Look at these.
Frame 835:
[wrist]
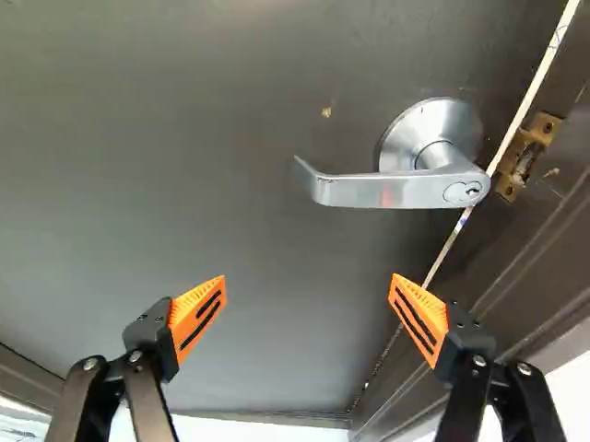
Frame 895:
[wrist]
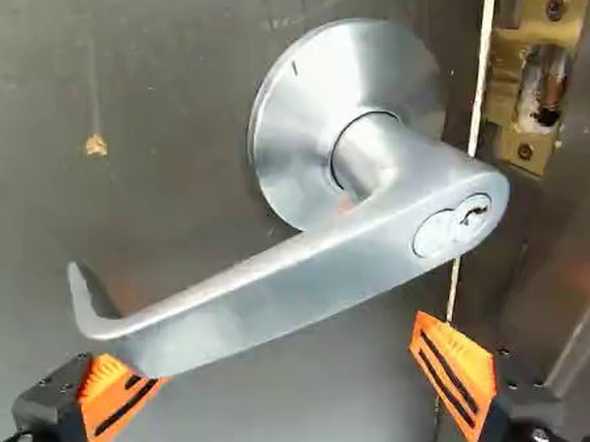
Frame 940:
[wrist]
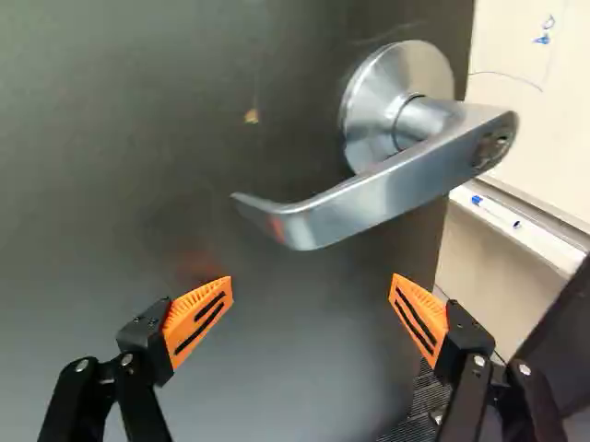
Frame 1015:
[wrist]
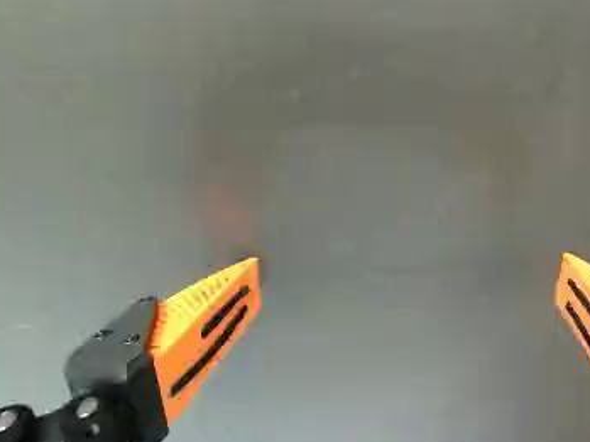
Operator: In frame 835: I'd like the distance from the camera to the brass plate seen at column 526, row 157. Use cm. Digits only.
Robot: 15.7
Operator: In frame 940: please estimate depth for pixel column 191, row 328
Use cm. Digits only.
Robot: 13.6
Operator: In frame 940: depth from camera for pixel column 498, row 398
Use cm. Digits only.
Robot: 10.2
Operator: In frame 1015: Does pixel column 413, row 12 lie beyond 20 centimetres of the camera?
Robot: no
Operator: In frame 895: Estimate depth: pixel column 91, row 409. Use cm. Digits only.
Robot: 10.5
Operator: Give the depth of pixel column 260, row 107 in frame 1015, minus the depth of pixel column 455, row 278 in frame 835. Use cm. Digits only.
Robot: -7.2
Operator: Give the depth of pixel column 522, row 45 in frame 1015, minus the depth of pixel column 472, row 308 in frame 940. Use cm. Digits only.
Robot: -69.4
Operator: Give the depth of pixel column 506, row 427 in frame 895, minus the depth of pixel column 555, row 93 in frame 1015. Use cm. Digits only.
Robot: -4.6
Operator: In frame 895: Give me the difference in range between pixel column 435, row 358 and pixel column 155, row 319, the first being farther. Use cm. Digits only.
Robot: 6.2
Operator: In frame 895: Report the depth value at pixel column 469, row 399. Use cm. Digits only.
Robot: 12.1
